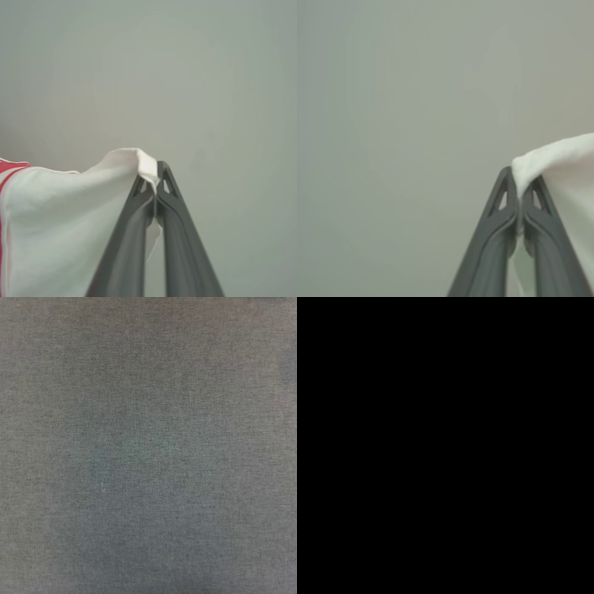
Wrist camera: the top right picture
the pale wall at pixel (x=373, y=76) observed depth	0.32m
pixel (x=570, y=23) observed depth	0.28m
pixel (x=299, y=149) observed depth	0.35m
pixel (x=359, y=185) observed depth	0.35m
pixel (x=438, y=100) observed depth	0.31m
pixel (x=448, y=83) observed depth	0.31m
